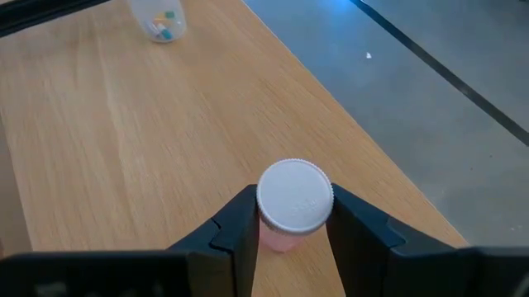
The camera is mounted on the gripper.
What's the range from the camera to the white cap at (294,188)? Approximately 9.0 cm.
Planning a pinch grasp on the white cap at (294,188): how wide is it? My estimate is 2.6 cm.
